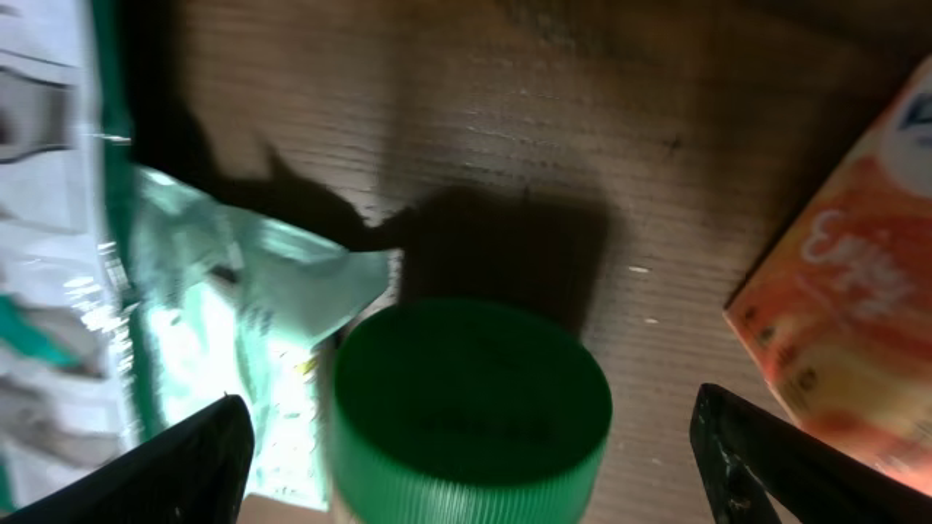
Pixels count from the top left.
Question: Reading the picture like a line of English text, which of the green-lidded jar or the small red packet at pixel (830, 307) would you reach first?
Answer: the green-lidded jar

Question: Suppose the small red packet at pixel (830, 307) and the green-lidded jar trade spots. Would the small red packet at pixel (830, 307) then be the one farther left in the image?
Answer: yes

